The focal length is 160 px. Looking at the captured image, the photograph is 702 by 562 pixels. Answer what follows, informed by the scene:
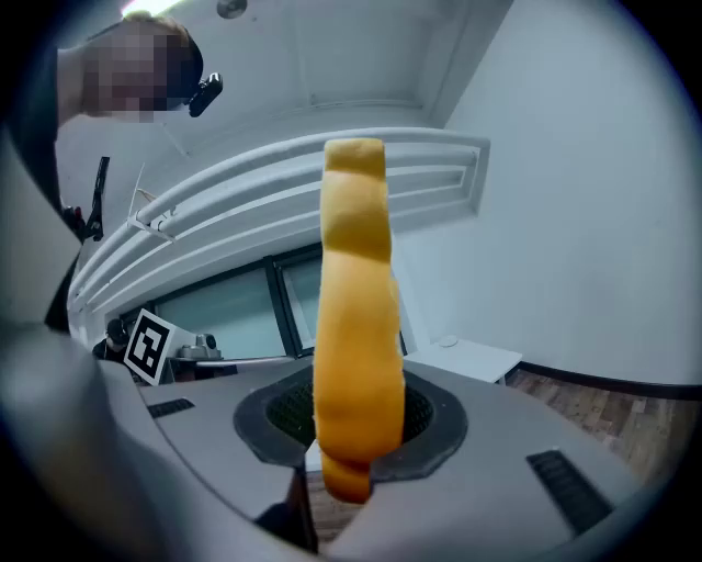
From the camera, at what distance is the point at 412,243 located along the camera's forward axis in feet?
4.003

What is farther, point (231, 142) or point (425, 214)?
point (425, 214)

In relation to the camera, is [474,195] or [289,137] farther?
[474,195]

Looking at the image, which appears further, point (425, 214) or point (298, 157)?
point (425, 214)

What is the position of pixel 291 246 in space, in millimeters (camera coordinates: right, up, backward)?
(-519, 268, -1349)

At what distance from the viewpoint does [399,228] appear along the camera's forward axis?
123.7cm

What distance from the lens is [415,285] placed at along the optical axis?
3.813ft

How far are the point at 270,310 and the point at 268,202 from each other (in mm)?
900

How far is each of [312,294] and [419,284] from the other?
0.894 metres

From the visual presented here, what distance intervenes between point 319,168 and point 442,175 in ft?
3.689

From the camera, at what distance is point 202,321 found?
4.349 ft

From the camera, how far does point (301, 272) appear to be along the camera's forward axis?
1.447 meters

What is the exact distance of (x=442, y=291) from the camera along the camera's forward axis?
1162 millimetres

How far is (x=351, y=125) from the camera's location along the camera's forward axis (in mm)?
708

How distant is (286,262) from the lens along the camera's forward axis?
1.387m

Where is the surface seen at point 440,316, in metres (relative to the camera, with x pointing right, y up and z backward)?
(0.652, -0.288, -1.126)

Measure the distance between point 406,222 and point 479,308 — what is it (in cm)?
93.0
